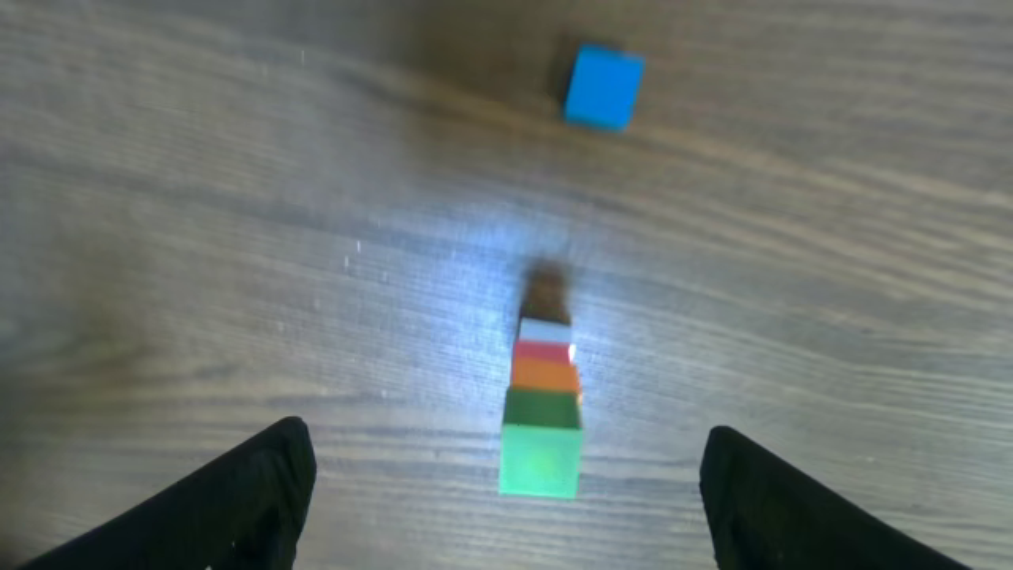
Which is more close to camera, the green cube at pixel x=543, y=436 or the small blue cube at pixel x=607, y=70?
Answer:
The green cube sits closer.
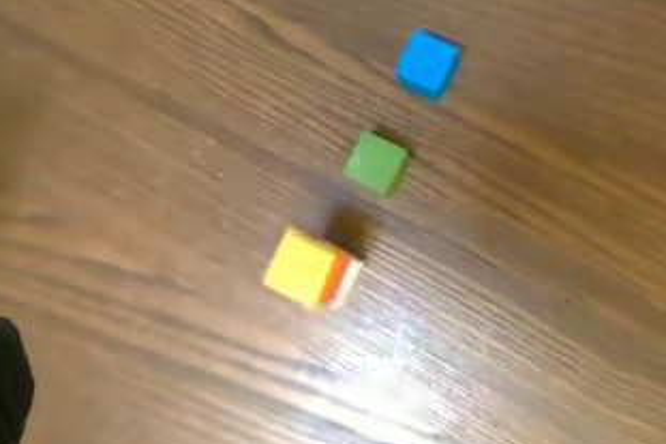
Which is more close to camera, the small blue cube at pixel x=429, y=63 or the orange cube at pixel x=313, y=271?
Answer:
The orange cube sits closer.
